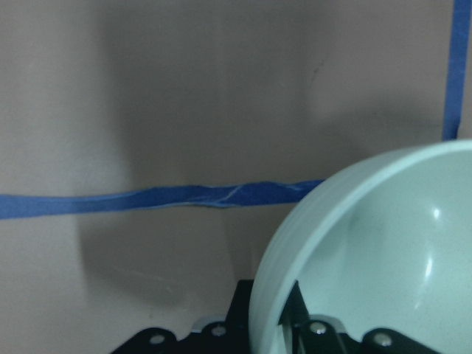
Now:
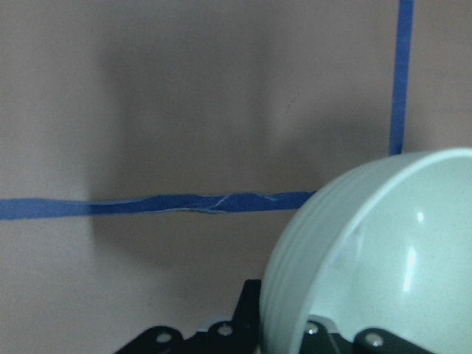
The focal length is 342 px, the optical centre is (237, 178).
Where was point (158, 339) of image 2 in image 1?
on the gripper
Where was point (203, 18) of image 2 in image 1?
out of view
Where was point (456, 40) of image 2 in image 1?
out of view
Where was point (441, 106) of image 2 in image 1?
out of view
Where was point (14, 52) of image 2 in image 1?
out of view
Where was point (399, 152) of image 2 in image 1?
[447, 125]
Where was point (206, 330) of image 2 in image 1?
on the gripper
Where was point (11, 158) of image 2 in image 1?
out of view
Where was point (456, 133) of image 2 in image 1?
out of view
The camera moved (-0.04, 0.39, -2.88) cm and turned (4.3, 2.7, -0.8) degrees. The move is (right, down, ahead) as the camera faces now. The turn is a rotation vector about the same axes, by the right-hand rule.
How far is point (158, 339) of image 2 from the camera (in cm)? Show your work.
Match in image 1: it moves with the camera, so can't triangulate
Depth by eye ≈ 10.7 cm
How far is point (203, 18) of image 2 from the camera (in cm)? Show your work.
Match in image 1: out of view, so can't triangulate
Depth by eye ≈ 16.3 cm
